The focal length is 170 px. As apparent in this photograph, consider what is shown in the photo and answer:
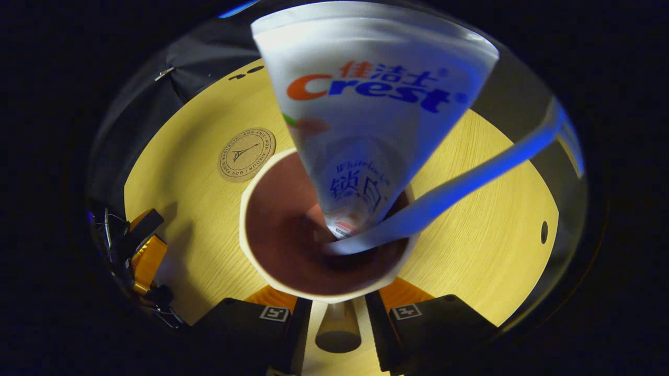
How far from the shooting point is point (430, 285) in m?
0.14

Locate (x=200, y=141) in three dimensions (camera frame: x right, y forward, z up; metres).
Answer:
(-0.263, 0.236, 0.113)

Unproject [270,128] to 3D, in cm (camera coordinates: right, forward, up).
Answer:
(-9.1, 21.2, 10.3)

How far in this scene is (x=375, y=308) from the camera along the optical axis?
69 millimetres

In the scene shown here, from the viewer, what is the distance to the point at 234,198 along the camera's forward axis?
18.6cm

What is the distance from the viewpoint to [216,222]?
0.578ft

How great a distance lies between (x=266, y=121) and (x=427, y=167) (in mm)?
234

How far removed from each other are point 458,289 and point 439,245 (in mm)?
81

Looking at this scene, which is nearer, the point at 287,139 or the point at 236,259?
the point at 236,259

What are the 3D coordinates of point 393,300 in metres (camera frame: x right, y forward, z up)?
(0.035, 0.075, -0.072)

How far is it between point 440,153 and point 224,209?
29.0 centimetres

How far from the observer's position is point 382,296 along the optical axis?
0.08 meters

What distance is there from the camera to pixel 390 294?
0.267 ft

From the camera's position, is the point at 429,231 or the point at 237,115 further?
the point at 237,115

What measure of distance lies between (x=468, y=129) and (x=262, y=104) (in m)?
0.35

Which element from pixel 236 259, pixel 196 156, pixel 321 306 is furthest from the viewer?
pixel 196 156

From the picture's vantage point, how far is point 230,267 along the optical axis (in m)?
0.16

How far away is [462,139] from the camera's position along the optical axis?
0.18m

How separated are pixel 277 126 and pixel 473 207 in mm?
288

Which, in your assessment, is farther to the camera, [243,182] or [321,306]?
[243,182]

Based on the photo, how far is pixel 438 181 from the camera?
0.556ft

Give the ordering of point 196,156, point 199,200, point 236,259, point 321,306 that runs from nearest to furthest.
point 321,306 < point 236,259 < point 199,200 < point 196,156

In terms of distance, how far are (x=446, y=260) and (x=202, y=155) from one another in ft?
1.31
